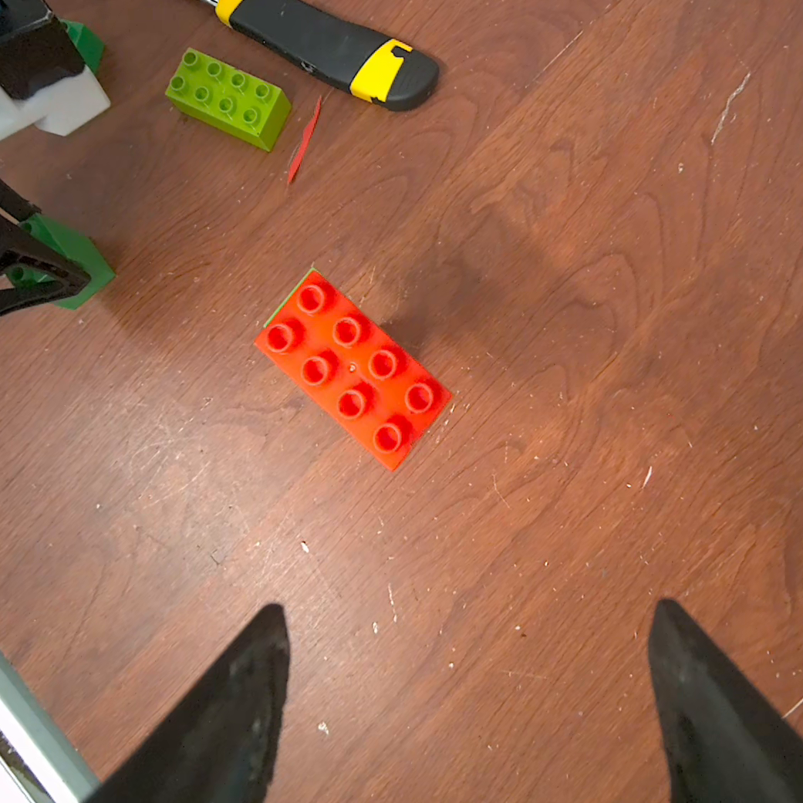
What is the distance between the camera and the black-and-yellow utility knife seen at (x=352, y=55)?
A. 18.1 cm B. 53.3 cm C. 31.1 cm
C
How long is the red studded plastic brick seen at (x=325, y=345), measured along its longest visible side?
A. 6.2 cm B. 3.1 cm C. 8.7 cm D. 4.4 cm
A
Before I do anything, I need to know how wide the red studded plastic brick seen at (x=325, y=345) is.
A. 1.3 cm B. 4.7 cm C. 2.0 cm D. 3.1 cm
D
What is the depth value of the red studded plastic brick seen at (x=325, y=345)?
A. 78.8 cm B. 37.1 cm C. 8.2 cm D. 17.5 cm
D
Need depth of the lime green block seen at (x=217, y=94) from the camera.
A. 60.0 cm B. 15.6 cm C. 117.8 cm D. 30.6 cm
D
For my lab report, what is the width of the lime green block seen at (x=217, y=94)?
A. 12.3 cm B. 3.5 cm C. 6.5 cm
B
